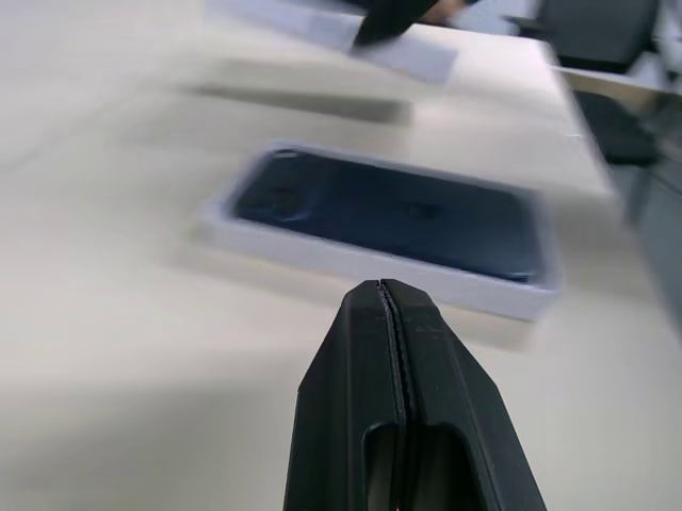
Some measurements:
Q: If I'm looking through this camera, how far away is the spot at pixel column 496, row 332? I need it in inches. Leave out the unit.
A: 7.0
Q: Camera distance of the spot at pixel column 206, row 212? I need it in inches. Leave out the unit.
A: 8.9
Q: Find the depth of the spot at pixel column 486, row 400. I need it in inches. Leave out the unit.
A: 2.5
